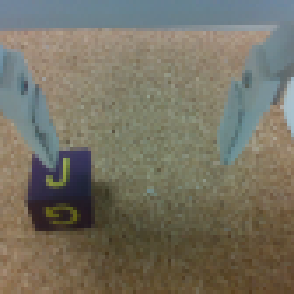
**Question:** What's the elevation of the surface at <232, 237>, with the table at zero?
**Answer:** 0.0 centimetres

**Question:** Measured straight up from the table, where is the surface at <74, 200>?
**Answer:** 2.9 centimetres

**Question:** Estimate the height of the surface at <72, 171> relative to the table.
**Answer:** 3.3 centimetres

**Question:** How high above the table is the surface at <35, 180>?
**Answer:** 3.4 centimetres

